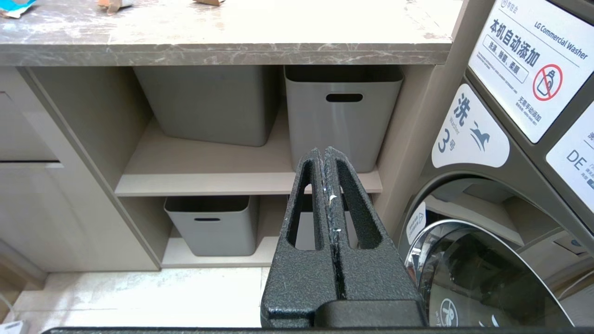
how far apart pixel (380, 150) and pixel (562, 121)
Use millimetres.
549
please estimate depth for pixel (486, 78)
Use millimetres.
374
How far does pixel (59, 291) lie from the point of view of this shot (millimetres)?
1060
Is pixel (190, 173) more distant from the camera than 2000 mm? Return a boolean.
false
From the camera's viewpoint, is pixel (380, 150) closer in than pixel (562, 121)? Return a boolean.
false
How much extra depth does pixel (425, 266) have over pixel (526, 21) (millimetres)?
281
I'm wondering how far pixel (486, 78) is from pixel (526, 21). Use millimetres.
76
